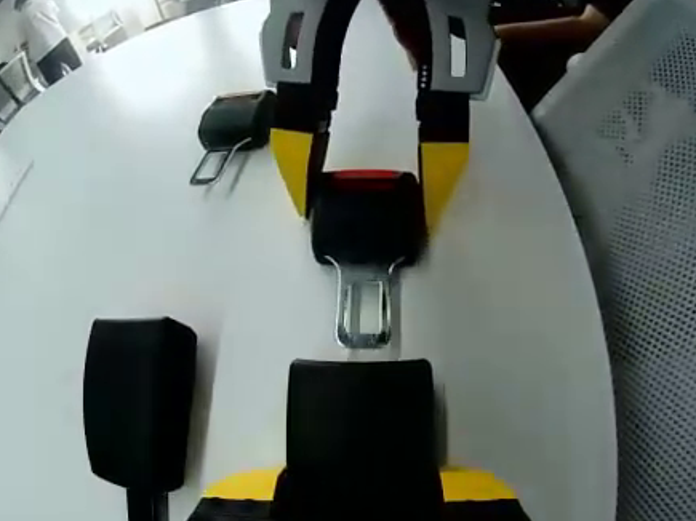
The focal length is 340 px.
### From where this photo was taken, how far away is the point at column 490, row 219?
6.6 in.

### need distance the point at column 448, row 339 to the point at column 621, row 326
4.5 in.

### Could you estimate how far the point at column 621, row 326 is from the camera?
5.8 in.

